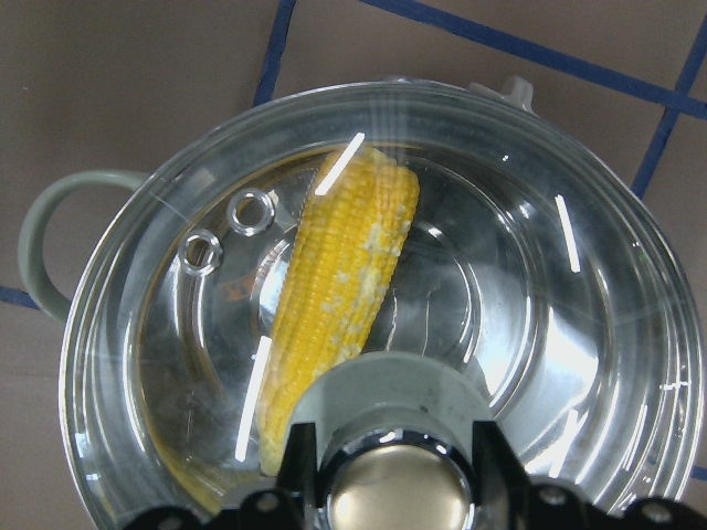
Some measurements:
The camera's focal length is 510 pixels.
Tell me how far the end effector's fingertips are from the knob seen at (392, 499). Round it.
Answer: Around 0.02 m to the knob seen at (392, 499).
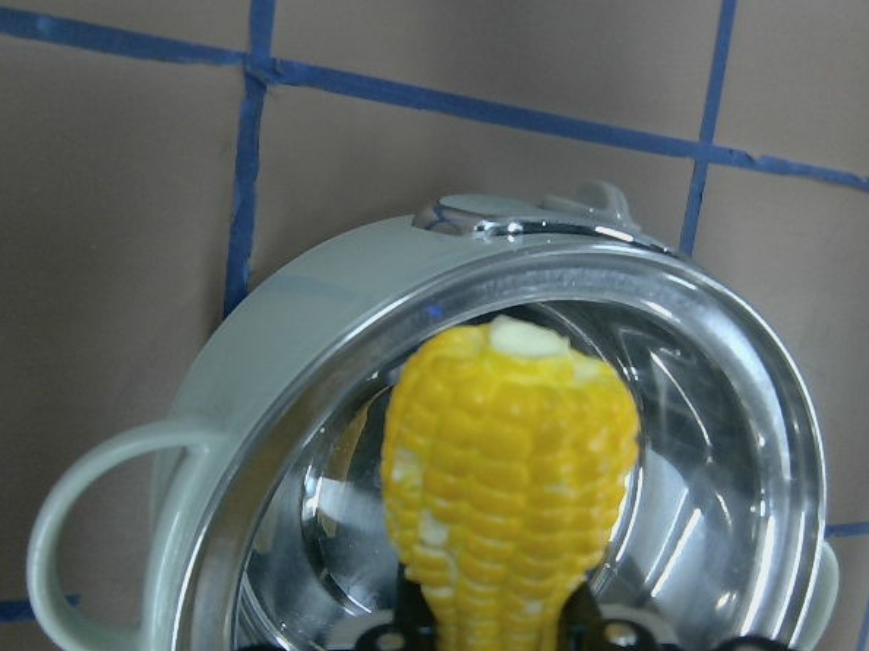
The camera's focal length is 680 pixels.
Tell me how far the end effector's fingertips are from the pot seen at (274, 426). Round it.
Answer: Around 0.07 m to the pot seen at (274, 426).
